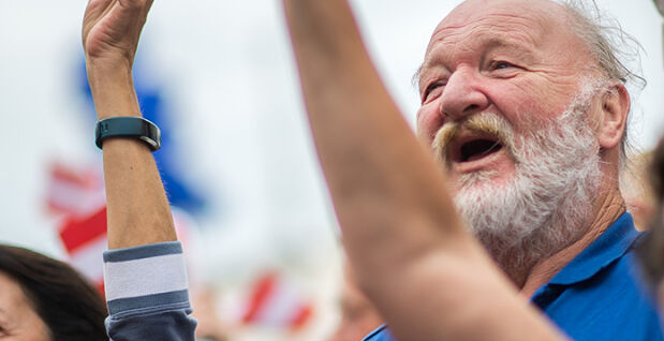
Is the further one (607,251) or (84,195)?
(84,195)

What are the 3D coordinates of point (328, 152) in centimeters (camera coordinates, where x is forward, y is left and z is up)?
(168, 0, 2)

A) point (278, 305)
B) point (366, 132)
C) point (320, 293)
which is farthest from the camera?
point (320, 293)

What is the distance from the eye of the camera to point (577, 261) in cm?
304

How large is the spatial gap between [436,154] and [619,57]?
0.69 meters

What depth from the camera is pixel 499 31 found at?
139 inches

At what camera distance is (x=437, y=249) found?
171 centimetres

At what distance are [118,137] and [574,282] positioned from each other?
1.12 m

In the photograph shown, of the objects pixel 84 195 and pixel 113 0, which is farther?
pixel 84 195

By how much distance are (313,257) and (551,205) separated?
3824 cm

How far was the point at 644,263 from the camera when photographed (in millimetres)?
1803

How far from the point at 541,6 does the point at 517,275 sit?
839 mm

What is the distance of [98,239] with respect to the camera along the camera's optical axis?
6239 millimetres

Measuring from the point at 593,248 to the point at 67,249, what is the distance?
12.0 feet

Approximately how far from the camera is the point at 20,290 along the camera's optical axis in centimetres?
373

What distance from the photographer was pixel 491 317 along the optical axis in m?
1.68

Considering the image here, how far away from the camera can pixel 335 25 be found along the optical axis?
1.69m

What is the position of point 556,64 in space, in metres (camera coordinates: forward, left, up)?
(3.51, -0.61, 0.29)

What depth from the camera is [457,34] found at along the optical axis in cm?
358

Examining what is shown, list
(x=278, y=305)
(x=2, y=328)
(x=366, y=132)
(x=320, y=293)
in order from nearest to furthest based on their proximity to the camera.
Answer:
(x=366, y=132) < (x=2, y=328) < (x=278, y=305) < (x=320, y=293)

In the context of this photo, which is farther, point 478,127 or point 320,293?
point 320,293

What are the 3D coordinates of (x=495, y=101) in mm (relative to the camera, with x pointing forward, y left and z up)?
(3439, -433, 184)

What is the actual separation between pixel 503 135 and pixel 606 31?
0.58 m
